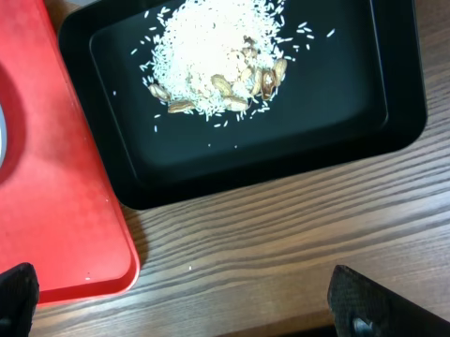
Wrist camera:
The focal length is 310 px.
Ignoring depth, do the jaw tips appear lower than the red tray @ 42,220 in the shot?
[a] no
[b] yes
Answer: b
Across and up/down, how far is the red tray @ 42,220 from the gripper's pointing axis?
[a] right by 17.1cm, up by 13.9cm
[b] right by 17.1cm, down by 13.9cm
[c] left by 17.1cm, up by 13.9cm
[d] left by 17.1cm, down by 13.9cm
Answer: d
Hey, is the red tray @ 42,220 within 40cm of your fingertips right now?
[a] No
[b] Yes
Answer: b
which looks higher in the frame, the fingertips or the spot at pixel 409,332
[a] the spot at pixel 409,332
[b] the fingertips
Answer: b
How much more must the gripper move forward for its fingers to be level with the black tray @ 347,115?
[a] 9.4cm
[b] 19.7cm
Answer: b
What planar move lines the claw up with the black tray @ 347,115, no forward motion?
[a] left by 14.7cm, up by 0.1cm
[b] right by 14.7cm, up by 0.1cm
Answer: b
